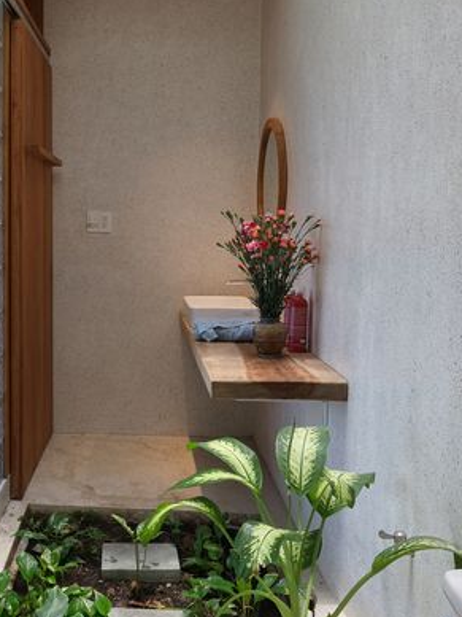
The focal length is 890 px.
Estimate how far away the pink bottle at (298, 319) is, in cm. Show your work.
Edge pixels: (296, 292), (296, 353)
Physical size ~ 18.6 cm
Apparent size = 353 - 292 = 61 px
Distance from the camera = focal length * physical size / apparent size = 890 * 18.6 / 61 = 271.4 cm
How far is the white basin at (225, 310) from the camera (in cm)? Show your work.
Edge pixels: (183, 311), (254, 305)
Physical size ~ 26.8 cm
Apparent size = sqrt((254 - 183)**2 + (311 - 305)**2) = 71 px
Distance from the camera = focal length * physical size / apparent size = 890 * 26.8 / 71 = 335.9 cm
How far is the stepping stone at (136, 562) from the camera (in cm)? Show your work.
Edge pixels: (100, 563), (179, 562)
Physical size ~ 23.0 cm
Apparent size = sqrt((179 - 100)**2 + (563 - 562)**2) = 79 px
Distance from the camera = focal length * physical size / apparent size = 890 * 23.0 / 79 = 259.1 cm
